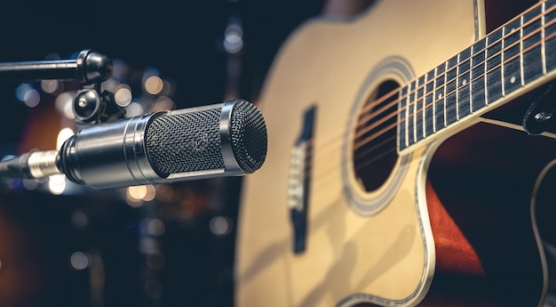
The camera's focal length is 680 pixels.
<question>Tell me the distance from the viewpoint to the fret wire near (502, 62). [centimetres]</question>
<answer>around 47.4cm</answer>
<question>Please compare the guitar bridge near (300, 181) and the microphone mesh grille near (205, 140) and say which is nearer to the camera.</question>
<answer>the microphone mesh grille</answer>
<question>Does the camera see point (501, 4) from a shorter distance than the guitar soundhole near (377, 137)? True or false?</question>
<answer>true</answer>
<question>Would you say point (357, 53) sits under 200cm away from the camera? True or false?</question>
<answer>true</answer>
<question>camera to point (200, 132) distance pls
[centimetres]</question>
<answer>around 47.8cm</answer>
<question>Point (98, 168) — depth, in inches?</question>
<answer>around 19.8in</answer>
